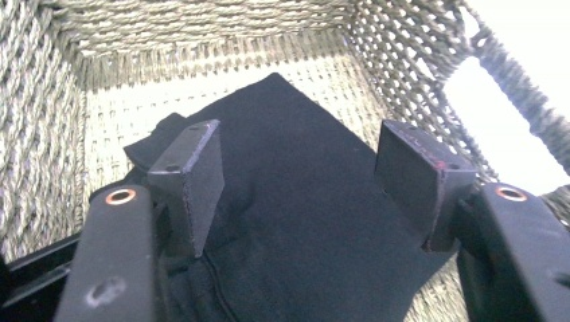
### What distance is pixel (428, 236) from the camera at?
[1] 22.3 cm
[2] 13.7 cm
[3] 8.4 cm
3

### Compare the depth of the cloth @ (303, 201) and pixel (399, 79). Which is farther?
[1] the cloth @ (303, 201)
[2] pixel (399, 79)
2

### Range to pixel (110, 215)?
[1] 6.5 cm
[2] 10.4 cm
1

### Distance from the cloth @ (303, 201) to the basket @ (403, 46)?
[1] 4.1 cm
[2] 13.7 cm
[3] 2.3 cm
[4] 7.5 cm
2

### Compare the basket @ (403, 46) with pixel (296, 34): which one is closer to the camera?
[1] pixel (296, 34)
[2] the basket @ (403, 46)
2

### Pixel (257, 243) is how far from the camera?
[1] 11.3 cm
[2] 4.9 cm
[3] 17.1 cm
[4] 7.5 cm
3

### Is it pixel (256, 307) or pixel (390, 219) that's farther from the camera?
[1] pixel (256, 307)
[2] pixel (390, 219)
2

